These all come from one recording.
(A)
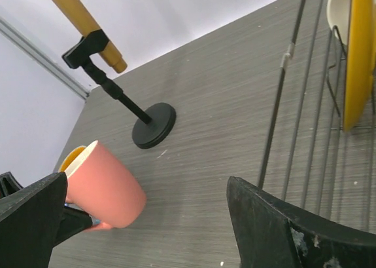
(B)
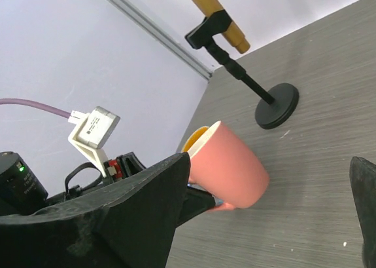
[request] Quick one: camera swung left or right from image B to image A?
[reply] Right.
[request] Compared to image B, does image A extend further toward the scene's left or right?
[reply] Right.
